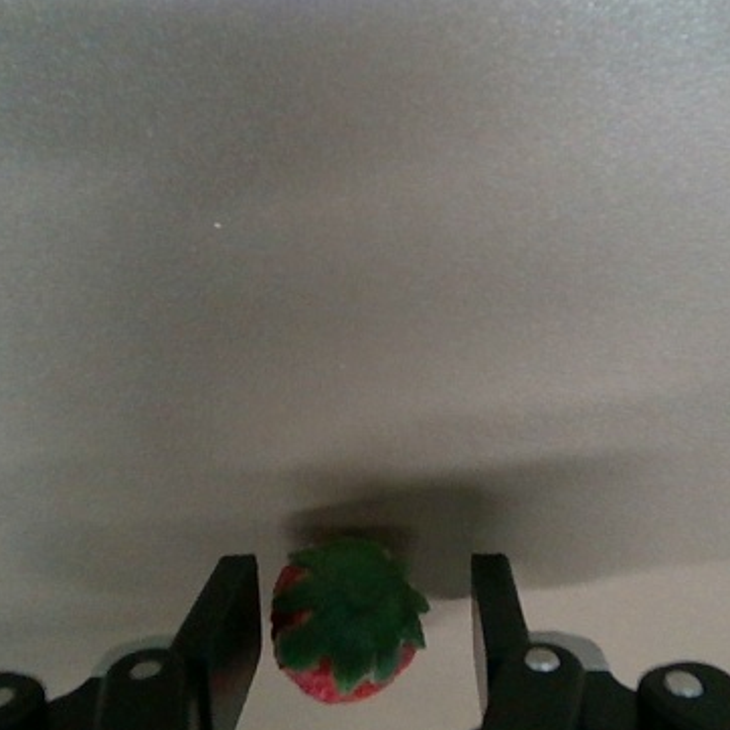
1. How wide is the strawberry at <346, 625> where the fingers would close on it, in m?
0.028
